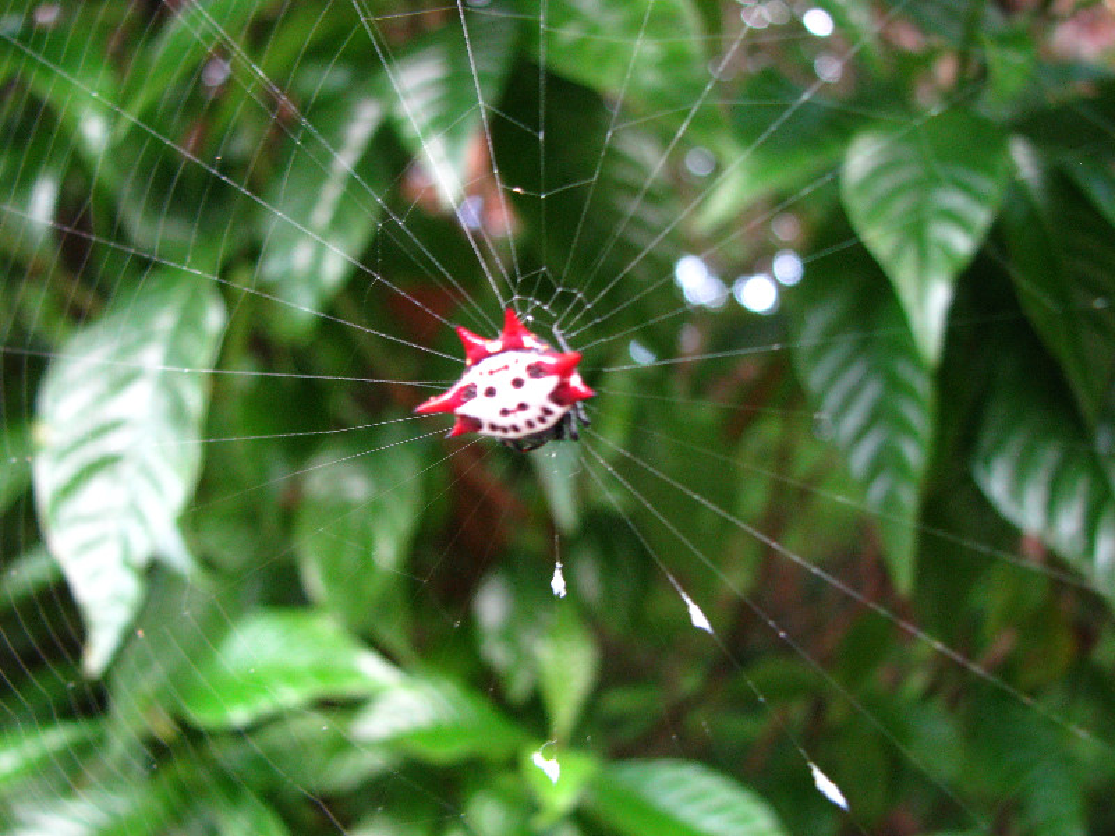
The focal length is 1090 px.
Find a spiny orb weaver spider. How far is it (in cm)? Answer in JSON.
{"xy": [514, 389], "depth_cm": 7.1}
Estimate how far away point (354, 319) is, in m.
0.09
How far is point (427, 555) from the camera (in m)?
0.10
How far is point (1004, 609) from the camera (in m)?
0.10
